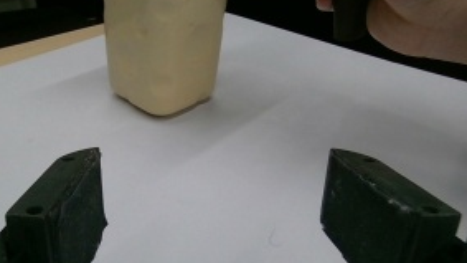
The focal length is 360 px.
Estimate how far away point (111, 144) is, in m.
0.286
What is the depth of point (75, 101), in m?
0.334
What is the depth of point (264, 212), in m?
0.239
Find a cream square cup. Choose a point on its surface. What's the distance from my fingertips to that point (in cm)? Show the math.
Where the fingertips would meet: at (221, 180), depth ≈ 11.2 cm
Cream square cup: at (164, 9), depth ≈ 25.3 cm
Forward = object depth − fingertip depth = 25.3 − 11.2 = 14.1 cm
Right of the fingertips ≈ -2.8 cm
Down from the fingertips ≈ -11.8 cm
Total distance = √(forward² + right² + down²) = √(14.1² + (-2.8)² + (-11.8)²) = 18.6 cm
